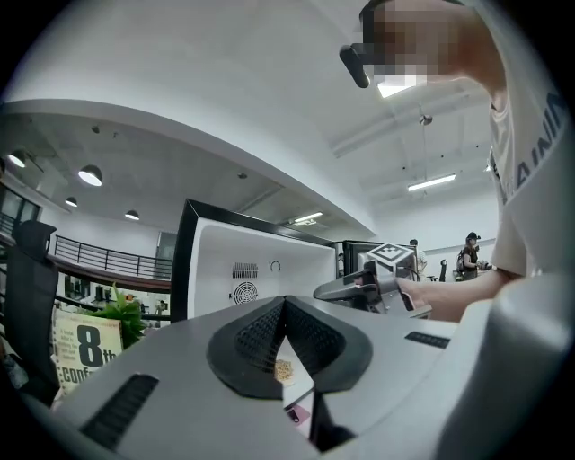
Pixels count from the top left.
**How much deeper does the spot at pixel column 406, row 191 sit in the image than the spot at pixel column 275, row 181 in feet? Round it.**
5

**Which would the camera see as farther away: the spot at pixel column 247, row 140 or the spot at pixel column 177, row 169?**
spot at pixel column 177, row 169

**Who is nearer to the camera, the spot at pixel column 336, row 181 or the spot at pixel column 391, row 204?**
spot at pixel column 336, row 181

**Please tell me the depth of the spot at pixel column 367, row 115 as seen from the camera. Report lengths in feet. Round it.**
6

